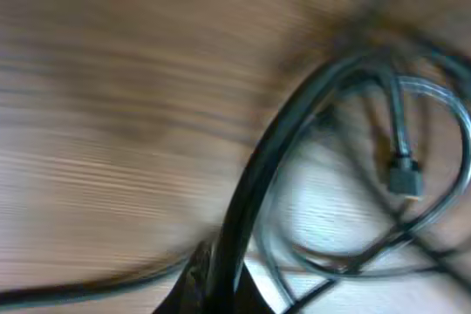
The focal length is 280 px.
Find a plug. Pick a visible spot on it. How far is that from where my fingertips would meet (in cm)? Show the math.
Where the fingertips would meet: pixel (220, 257), depth ≈ 9.5 cm
Plug: pixel (406, 184), depth ≈ 15.4 cm
Forward = object depth - fingertip depth = 15.4 - 9.5 = 5.9 cm
Right of the fingertips ≈ 10.1 cm
Down from the fingertips ≈ -1.9 cm
Straight-line distance = √(forward² + right² + down²) = √(5.9² + 10.1² + (-1.9)²) = 11.9 cm
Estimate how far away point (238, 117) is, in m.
0.13
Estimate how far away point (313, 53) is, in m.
0.12
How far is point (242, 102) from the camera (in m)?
0.12
